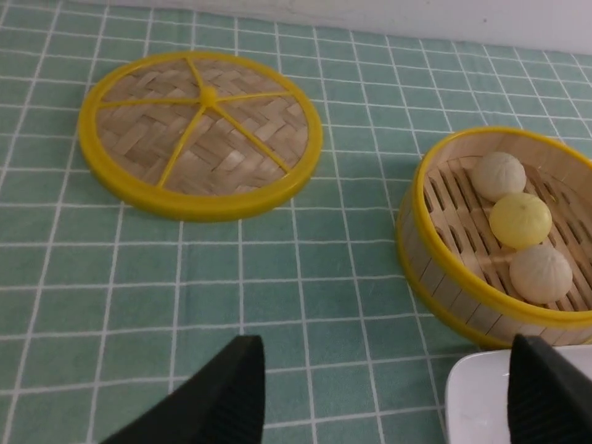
**Question:** Does moving the steamer basket at (453, 256) to the image centre require decreasing its x-coordinate?
**Answer:** yes

**Question:** Would you be wrong to say the woven lid is in neither the centre nor the right of the picture?
**Answer:** no

**Question:** Relative to the woven lid, is steering to the left a move away from or toward it?
**Answer:** toward

